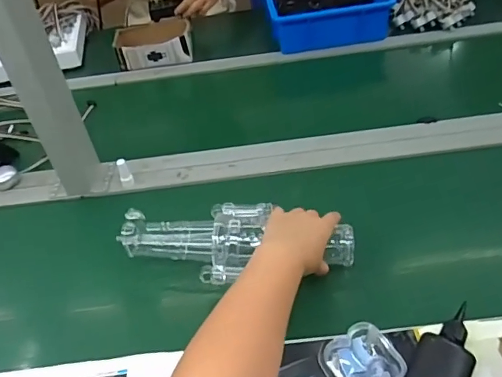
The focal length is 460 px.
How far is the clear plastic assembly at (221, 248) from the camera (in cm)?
60.2
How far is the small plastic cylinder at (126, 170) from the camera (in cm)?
75.6
